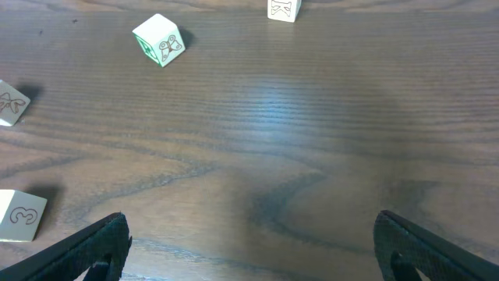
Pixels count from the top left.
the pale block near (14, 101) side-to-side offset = left: 21.4 cm
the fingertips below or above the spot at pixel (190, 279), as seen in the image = above
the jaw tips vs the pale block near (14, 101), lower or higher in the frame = lower
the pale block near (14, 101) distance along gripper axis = 15.0 cm
